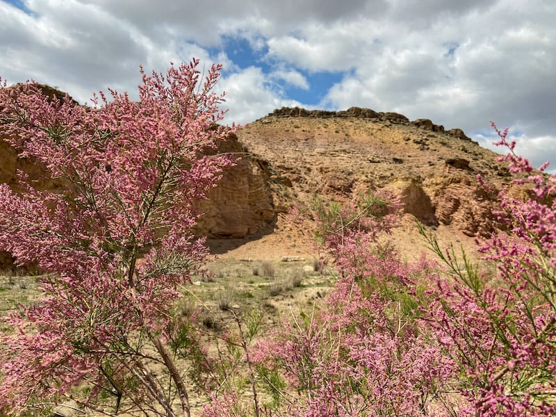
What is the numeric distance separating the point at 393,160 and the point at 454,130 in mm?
22760

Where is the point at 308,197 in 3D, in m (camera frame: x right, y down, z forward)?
(2.40, -0.86, 26.30)

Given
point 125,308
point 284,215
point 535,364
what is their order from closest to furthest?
point 535,364
point 125,308
point 284,215

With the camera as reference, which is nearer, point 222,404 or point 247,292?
point 222,404

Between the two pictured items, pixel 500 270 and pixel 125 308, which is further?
pixel 125 308

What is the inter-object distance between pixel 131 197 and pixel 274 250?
755 inches

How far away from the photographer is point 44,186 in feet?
46.0

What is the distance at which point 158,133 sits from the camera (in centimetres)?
219

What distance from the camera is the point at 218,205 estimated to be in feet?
72.1

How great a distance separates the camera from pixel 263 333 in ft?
23.3

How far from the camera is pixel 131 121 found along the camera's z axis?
2441mm

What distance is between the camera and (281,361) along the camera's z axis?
326 cm

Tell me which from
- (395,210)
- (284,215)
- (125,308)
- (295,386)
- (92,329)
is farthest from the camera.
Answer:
(284,215)

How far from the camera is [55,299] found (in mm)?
2320

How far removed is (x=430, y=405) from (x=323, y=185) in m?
26.8

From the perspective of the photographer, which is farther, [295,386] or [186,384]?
[186,384]

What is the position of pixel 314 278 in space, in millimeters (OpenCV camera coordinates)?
(1487, 2847, 13492)

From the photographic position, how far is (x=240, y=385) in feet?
13.5

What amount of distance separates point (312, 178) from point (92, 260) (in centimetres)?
2796

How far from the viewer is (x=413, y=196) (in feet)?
87.4

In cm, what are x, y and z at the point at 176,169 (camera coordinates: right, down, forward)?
(-76, -29, 247)

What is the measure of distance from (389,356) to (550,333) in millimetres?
1063

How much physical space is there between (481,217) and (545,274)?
28797 mm
